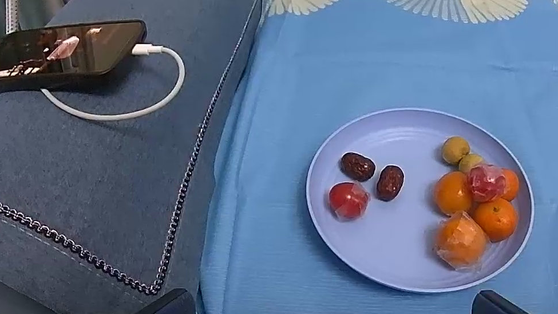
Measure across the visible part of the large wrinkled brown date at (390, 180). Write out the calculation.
Real span ≈ 3.4 cm
Edge pixels: (384, 200), (395, 165)
Span in pixels = √((395 − 384)² + (200 − 165)²) = 37 px
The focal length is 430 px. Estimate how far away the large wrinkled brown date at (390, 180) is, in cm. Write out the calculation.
Distance = focal length × real span ÷ span in pixels = 430 × 3.4 ÷ 37 = 39.5 cm
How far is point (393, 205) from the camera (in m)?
0.377
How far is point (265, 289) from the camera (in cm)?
32.9
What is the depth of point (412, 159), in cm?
40.8
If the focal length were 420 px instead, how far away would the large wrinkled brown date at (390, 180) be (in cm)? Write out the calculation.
Distance = focal length × real span ÷ span in pixels = 420 × 3.4 ÷ 37 = 38.6 cm
